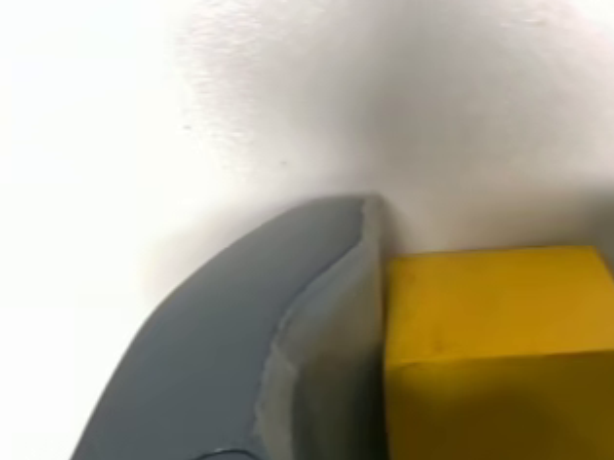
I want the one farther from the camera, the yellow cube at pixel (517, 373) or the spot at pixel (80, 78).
That would be the spot at pixel (80, 78).
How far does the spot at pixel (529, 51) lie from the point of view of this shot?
About 132 millimeters.
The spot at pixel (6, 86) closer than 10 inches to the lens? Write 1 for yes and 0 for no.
1
